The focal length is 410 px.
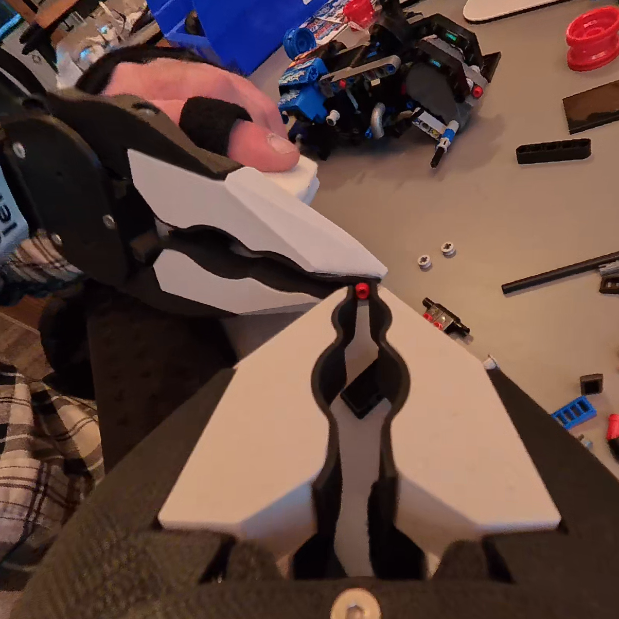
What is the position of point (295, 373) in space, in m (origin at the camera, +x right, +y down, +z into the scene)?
(-0.002, 0.015, 0.093)

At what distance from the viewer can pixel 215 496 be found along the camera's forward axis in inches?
2.68

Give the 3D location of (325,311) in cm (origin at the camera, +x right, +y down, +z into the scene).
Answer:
(0.6, 0.1, 11.7)

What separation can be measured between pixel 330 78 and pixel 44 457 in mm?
313

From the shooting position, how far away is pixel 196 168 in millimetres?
153

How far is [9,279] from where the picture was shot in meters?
0.392

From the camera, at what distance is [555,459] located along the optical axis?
0.067 metres

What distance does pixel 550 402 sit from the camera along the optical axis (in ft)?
0.528

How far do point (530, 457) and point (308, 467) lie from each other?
40 millimetres

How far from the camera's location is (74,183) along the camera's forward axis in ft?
0.598

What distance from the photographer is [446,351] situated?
0.096m

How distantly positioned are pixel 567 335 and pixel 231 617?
6.98 inches

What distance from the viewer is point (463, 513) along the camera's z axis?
6.1 centimetres

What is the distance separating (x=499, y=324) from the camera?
0.192 meters

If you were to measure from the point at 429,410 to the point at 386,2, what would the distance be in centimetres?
27.1

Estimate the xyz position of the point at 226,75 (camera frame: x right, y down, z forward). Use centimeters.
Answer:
(-3.5, -10.5, 19.9)

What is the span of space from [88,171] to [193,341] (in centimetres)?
13.4
